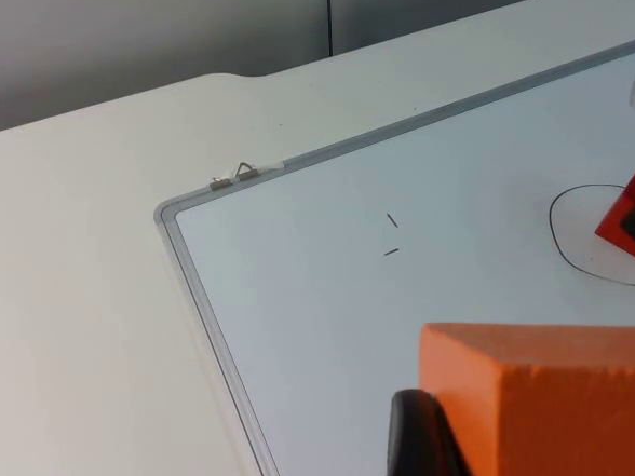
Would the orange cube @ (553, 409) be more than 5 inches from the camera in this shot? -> no
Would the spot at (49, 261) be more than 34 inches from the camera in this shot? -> no
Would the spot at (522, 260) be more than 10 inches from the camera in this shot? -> yes
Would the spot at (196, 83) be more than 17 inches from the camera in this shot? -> yes
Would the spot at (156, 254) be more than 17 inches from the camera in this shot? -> yes
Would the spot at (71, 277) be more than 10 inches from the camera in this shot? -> yes
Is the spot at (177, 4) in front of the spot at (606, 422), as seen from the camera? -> no
